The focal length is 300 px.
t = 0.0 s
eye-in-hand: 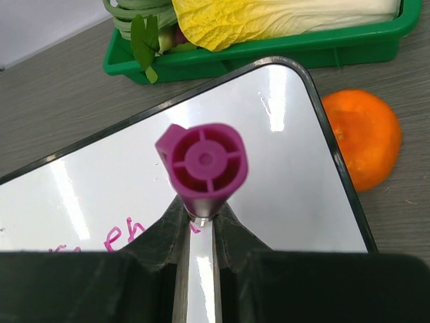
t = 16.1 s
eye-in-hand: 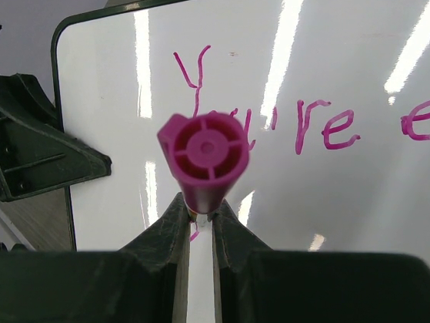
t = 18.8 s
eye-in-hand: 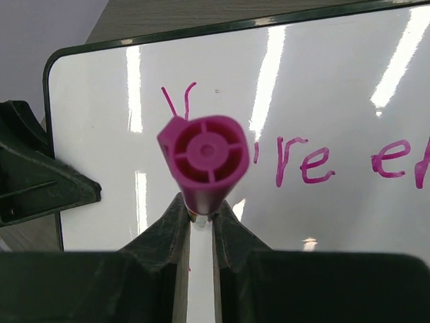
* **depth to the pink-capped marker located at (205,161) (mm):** 60
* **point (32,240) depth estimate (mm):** 474
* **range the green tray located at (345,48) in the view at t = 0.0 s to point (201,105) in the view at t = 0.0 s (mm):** 166
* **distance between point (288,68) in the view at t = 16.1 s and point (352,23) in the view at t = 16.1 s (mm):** 37
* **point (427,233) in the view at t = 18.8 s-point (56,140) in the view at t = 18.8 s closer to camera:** point (427,233) in the view at t = 18.8 s
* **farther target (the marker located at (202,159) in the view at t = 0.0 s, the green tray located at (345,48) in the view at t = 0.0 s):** green tray
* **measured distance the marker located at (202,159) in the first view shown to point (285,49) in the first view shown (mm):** 261
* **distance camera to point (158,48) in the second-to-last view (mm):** 199
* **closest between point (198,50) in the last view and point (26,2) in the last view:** point (198,50) in the last view
